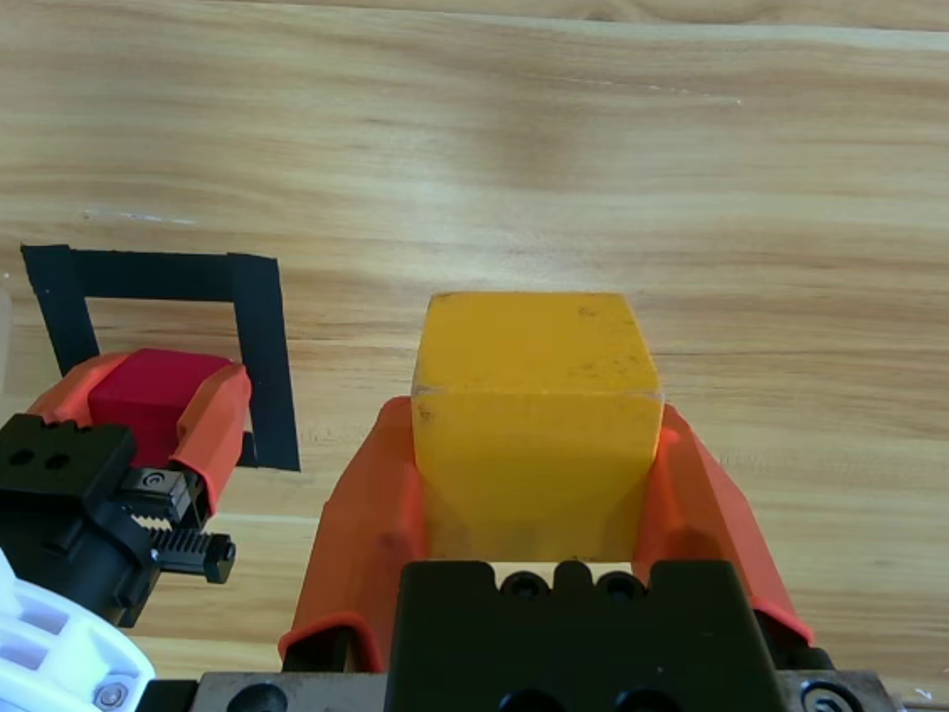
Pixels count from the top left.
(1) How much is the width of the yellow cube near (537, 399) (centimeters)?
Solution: 4.3 centimeters
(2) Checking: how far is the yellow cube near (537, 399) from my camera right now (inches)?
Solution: 4.4 inches
